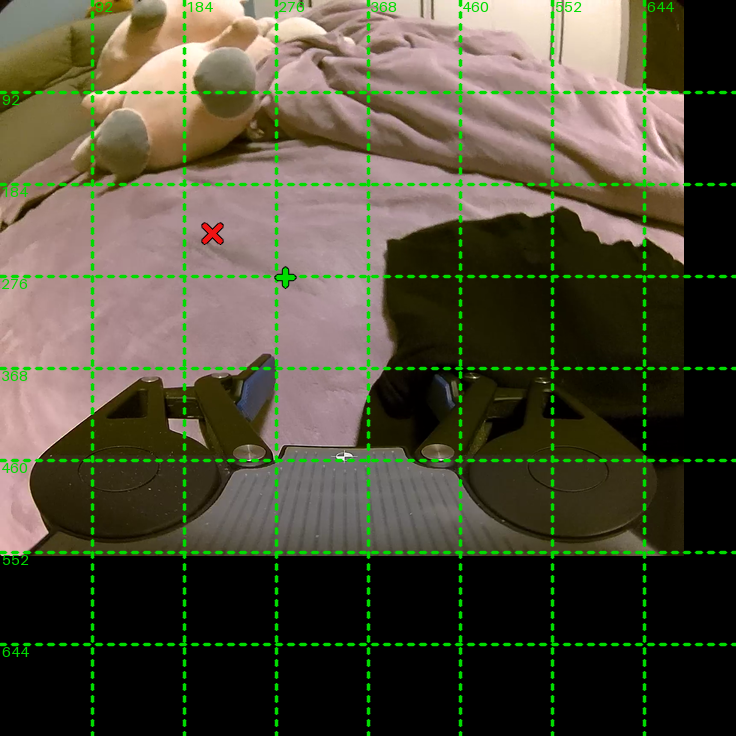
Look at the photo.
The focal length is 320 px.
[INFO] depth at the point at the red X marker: 0.284 metres.
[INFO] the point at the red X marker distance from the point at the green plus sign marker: 0.100 metres.
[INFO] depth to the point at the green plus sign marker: 0.241 metres.
